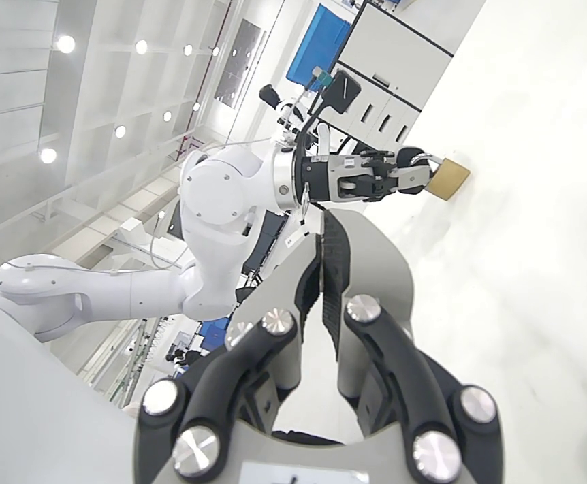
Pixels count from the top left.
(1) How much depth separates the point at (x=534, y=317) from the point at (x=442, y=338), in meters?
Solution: Around 0.083 m, I think.
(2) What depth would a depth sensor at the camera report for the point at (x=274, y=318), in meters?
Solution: Approximately 0.086 m.
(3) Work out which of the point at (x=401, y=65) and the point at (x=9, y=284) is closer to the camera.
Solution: The closer one is the point at (x=9, y=284).
